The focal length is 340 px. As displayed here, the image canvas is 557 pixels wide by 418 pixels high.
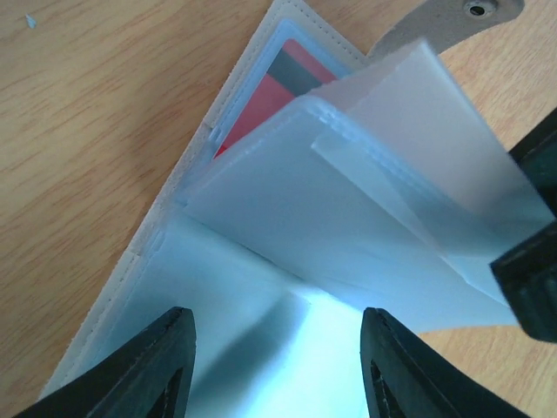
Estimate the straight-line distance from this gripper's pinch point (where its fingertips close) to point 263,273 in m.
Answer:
0.02

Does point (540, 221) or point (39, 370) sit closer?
point (540, 221)

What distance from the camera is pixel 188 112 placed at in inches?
4.12

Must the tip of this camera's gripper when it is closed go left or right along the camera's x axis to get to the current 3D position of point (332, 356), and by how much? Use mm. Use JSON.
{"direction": "right", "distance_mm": 20}

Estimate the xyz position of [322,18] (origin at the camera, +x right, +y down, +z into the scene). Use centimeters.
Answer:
(1.7, -7.0, 12.7)

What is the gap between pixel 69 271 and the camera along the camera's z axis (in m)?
0.09

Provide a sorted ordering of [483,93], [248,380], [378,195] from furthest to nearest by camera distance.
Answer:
[483,93]
[248,380]
[378,195]

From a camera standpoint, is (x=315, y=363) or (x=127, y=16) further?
(x=315, y=363)

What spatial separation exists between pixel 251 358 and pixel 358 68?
11.2 cm

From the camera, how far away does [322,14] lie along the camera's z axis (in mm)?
127

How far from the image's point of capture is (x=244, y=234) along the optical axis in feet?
0.31

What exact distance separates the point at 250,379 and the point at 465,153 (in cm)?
9.1

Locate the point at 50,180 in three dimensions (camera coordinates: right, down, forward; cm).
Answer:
(-5.9, -0.7, 8.9)

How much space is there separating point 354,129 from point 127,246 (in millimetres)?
73

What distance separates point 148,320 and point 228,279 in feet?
0.08

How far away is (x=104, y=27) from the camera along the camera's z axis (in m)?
0.10

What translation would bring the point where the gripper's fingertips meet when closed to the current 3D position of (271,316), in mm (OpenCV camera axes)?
(-2, 2, 14)

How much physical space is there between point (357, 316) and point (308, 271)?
1.53 inches

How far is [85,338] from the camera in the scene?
91mm

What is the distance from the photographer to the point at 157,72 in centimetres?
10.1

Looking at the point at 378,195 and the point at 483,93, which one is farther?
the point at 483,93

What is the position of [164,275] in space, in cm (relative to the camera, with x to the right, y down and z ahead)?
(-3.2, 2.0, 9.8)

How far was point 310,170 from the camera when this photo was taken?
0.204 ft

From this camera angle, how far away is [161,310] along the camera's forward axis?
0.322 feet

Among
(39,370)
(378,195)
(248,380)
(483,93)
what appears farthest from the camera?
(483,93)

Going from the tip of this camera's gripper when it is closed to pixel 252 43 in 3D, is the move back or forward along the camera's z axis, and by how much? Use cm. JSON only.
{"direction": "forward", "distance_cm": 1.9}

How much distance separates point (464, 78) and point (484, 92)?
0.61 inches
